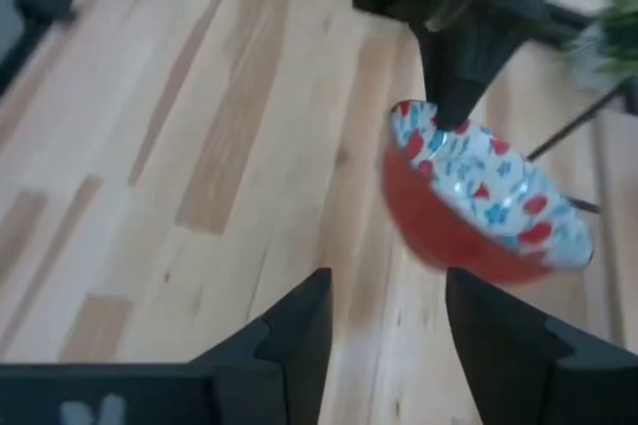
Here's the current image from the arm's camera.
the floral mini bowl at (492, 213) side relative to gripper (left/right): Right
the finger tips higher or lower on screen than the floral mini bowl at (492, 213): Lower
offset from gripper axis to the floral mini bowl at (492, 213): Right: 2.8 in; down: 0.9 in
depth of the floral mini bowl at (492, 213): 8.9 in
